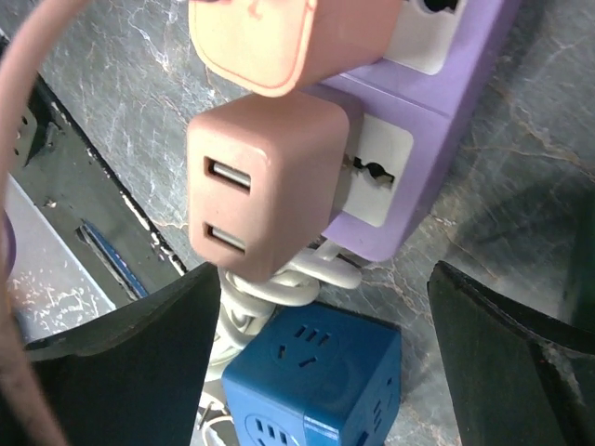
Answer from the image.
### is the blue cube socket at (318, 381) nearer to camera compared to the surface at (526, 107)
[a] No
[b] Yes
a

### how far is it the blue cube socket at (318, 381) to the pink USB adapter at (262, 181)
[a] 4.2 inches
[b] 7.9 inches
a

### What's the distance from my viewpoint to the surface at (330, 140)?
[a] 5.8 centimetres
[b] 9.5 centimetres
b

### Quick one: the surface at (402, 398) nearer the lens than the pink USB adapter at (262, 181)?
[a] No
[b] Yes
a

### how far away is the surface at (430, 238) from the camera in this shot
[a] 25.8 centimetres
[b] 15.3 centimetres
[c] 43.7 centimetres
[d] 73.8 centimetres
b

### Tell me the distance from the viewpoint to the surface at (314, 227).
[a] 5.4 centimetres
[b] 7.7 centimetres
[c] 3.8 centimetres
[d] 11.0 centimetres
d

